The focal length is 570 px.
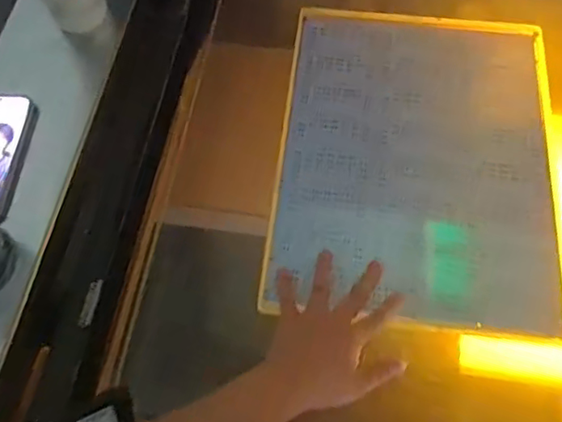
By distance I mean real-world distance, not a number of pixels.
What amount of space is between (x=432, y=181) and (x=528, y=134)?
5.75 inches

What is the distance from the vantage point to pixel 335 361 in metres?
0.569

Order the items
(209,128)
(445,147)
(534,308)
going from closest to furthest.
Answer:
(534,308), (445,147), (209,128)

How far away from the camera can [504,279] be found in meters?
0.647

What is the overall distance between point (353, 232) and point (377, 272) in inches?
2.08

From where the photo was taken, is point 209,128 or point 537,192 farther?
point 209,128

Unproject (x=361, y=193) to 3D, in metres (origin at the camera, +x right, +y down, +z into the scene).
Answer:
(0.097, -0.021, 0.685)

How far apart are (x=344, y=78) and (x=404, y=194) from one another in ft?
0.599

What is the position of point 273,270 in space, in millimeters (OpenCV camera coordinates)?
(-8, 66, 655)

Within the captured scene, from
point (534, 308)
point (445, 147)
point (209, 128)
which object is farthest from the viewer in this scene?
point (209, 128)

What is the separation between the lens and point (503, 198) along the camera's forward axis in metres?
0.673

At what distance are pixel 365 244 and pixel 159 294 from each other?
0.798 ft

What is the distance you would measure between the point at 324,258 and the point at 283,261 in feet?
0.155

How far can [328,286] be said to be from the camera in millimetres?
636

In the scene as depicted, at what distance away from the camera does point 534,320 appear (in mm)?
624

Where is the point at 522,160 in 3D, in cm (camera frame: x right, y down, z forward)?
(29.9, -6.2, 69.2)

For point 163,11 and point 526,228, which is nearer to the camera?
point 526,228

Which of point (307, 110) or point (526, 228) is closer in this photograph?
point (526, 228)

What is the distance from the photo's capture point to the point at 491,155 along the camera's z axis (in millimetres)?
699

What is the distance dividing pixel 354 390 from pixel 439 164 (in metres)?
0.295

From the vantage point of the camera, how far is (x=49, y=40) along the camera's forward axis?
0.740 meters

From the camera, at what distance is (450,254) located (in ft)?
2.161

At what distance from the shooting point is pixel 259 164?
81.9cm
